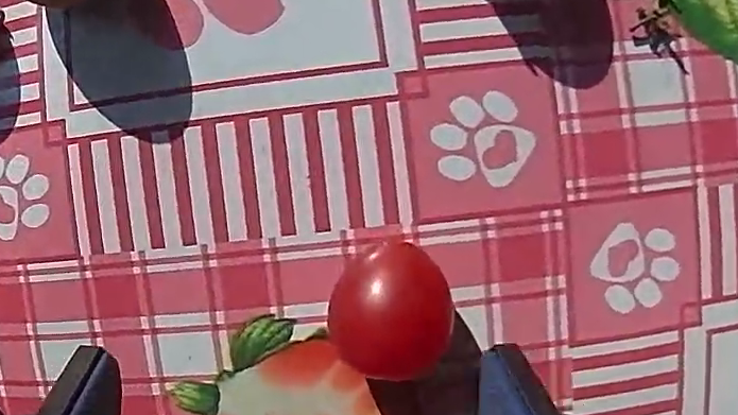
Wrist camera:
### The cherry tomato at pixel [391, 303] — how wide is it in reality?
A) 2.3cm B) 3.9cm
A) 2.3cm

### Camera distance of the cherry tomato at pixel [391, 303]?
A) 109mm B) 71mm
A) 109mm

